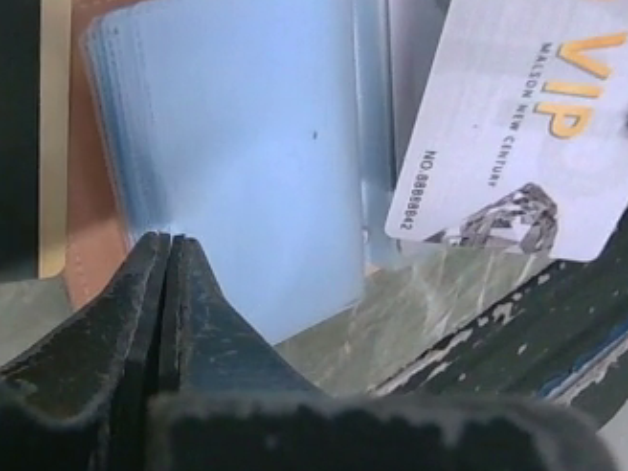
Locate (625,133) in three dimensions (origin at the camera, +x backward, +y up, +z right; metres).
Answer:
(-0.173, 0.023, 0.067)

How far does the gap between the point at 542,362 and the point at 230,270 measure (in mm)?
185

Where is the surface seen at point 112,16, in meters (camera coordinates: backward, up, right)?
(-0.132, 0.041, -0.037)

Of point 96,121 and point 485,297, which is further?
point 485,297

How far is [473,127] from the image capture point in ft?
0.566

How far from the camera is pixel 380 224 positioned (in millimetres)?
204

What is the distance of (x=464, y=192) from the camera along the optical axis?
0.185m

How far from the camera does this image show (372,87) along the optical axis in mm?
183

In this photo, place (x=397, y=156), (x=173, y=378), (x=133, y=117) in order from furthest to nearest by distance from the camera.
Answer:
(x=397, y=156)
(x=133, y=117)
(x=173, y=378)

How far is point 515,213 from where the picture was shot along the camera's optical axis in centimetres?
18.9

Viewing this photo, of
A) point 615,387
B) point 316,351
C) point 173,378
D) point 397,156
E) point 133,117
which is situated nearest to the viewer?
point 173,378

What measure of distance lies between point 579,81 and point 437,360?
13.2 cm

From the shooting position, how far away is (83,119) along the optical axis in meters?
0.150

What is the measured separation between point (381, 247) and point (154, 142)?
0.082m

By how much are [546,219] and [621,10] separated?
0.177 feet

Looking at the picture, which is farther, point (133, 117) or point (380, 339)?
point (380, 339)

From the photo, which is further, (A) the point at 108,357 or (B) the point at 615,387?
(B) the point at 615,387

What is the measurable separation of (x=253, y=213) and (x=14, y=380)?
9.9cm

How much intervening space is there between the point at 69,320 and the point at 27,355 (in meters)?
0.012

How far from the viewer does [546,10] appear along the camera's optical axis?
0.501 feet

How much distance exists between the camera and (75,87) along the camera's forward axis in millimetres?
144

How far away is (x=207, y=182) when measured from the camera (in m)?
0.160

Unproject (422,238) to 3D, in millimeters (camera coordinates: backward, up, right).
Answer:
(-195, 0, 26)
